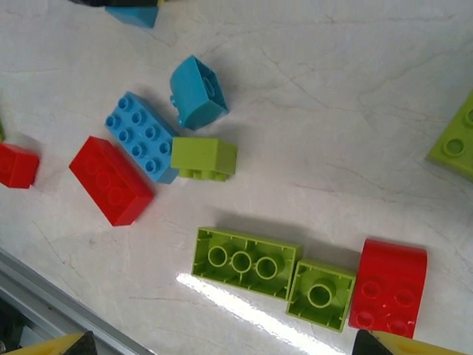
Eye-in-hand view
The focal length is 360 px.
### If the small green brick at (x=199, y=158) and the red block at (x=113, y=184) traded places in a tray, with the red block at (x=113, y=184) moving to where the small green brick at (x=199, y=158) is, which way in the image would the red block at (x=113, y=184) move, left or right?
Right.

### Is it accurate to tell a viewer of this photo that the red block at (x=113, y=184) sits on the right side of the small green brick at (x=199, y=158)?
No.

